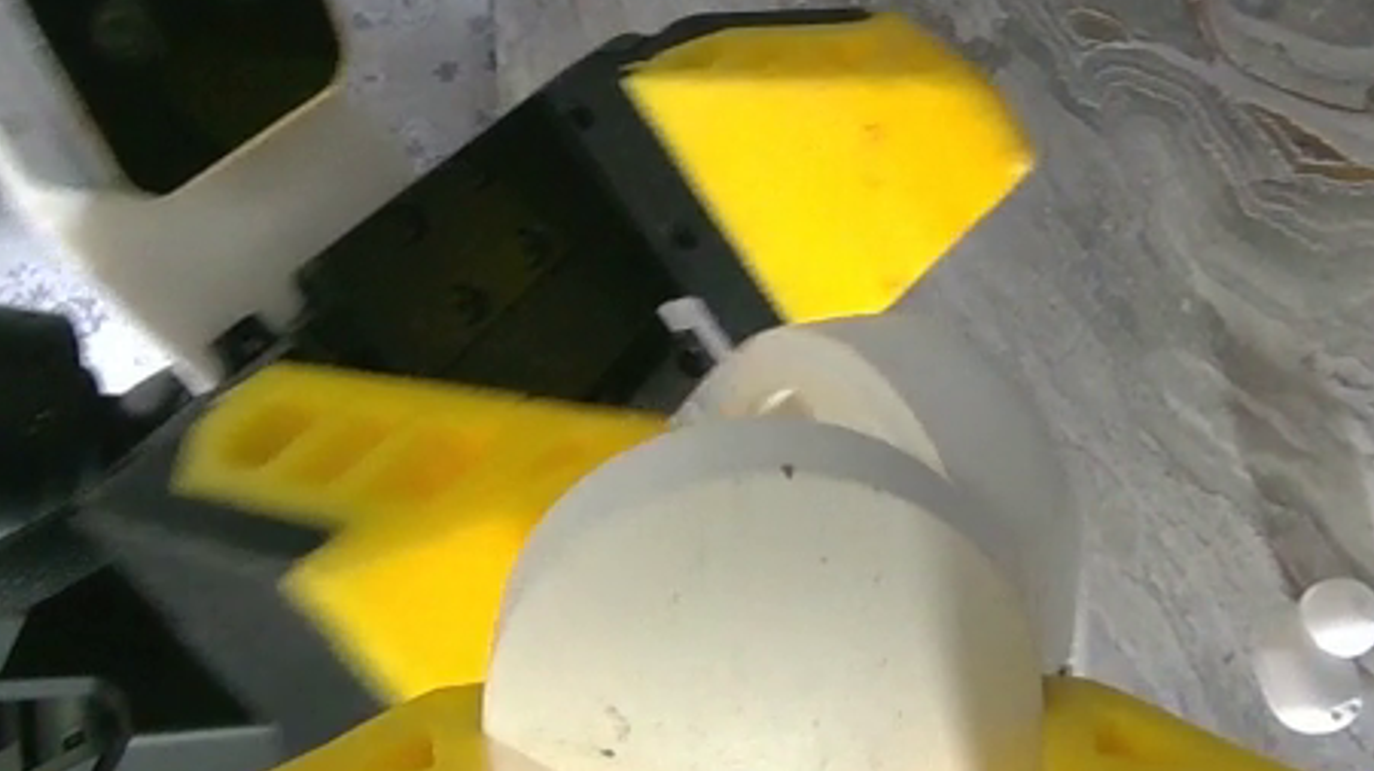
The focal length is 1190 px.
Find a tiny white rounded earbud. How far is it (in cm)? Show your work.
Position in the image: (1342, 611)
Endpoints: (1342, 580), (1342, 656)
Size in the image = 656 - 580 = 76 px
True size ≈ 1.2 cm
Depth = focal length · true size / size in the image = 1190 · 1.2 / 76 = 18.8 cm
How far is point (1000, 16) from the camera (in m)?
0.260
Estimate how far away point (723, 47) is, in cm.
18.6
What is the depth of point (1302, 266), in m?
0.200
